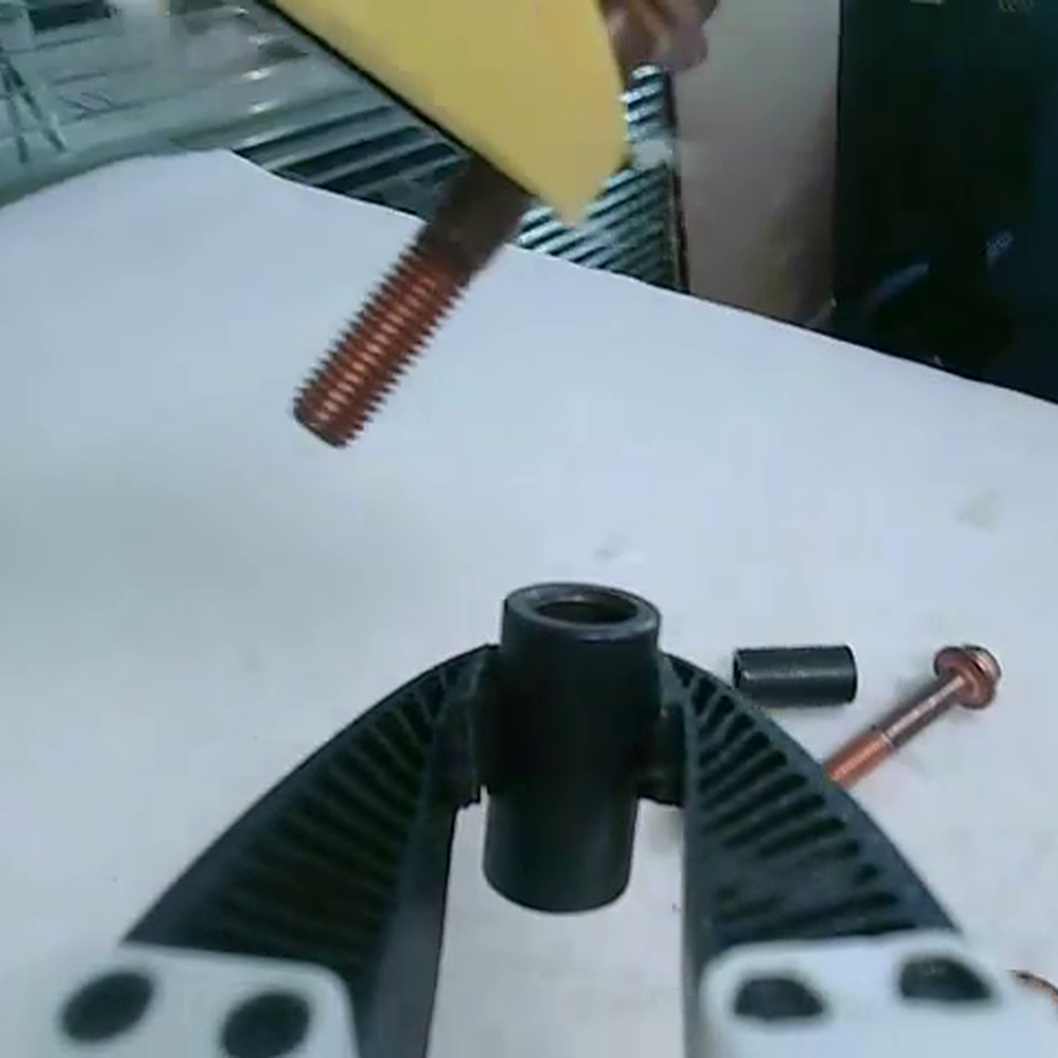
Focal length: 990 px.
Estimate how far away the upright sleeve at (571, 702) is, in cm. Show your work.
Actual size ~ 4.2 cm
Opposite edges: (565, 582), (582, 910)
Size in pixels = sqrt((582 - 565)**2 + (910 - 582)**2) = 328 px
Depth = focal length * actual size / size in pixels = 990 * 4.2 / 328 = 12.7 cm
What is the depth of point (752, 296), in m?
1.39
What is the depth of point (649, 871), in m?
0.26
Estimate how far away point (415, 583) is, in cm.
36.0
